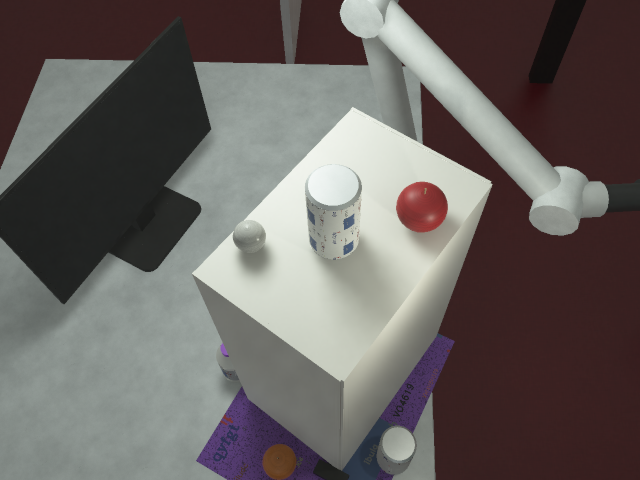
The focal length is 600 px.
point (355, 49) camera distance: 10 feet.
the monitor seen at (112, 174) camera distance: 4 feet.
point (74, 207) camera distance: 4 feet.
point (336, 363) camera distance: 2 feet.
